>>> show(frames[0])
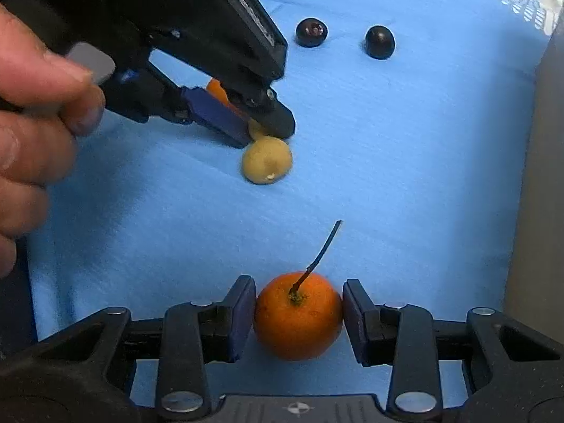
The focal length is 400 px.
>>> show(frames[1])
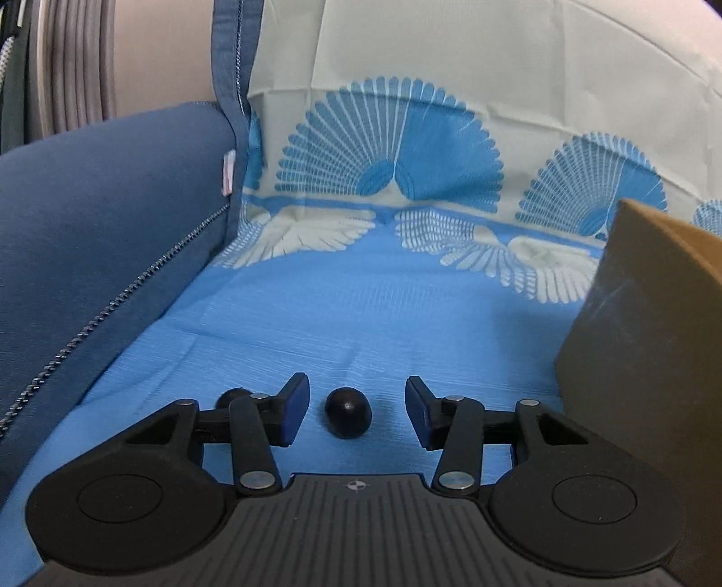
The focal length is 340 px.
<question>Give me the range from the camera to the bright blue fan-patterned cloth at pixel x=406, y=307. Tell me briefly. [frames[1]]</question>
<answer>Around 26.3 cm.</answer>
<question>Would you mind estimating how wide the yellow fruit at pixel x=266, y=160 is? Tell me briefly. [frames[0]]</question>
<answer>Around 3.0 cm across.</answer>
